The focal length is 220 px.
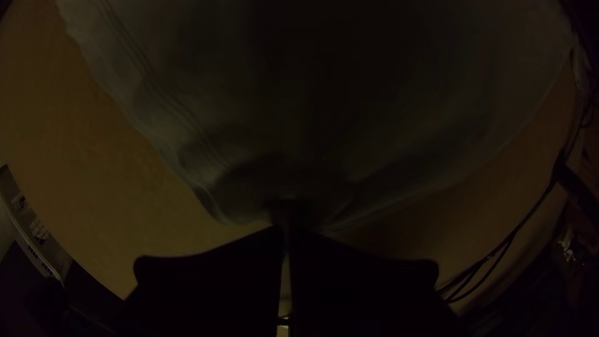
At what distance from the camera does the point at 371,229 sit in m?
0.113

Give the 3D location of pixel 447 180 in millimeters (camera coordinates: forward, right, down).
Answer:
(100, 94, 6)

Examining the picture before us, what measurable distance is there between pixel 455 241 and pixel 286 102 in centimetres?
17.0

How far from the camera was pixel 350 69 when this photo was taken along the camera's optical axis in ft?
0.239

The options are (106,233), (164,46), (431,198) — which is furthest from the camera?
(106,233)

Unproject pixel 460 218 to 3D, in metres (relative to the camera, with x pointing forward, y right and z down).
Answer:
(0.116, 0.126, 0.035)

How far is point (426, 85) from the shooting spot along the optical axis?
0.248 feet

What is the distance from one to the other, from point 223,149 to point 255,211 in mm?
34

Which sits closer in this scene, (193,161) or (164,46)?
(164,46)

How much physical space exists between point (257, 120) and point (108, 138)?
0.089 m

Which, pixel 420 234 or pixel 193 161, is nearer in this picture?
pixel 193 161

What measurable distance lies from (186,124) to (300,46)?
52 millimetres

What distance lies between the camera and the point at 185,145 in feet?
0.269

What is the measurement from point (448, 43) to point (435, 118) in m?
0.038

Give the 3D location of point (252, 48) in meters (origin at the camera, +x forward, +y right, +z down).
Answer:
(0.065, -0.012, -0.042)

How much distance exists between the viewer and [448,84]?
7.4 centimetres

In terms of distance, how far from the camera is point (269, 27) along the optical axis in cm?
6.2

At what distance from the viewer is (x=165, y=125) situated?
78mm

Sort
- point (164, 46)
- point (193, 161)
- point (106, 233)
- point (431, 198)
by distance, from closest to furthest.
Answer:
point (164, 46), point (193, 161), point (431, 198), point (106, 233)

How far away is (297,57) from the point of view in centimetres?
6.7

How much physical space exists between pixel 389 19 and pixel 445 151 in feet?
0.232

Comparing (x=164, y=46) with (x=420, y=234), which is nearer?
(x=164, y=46)

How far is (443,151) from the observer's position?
0.292ft
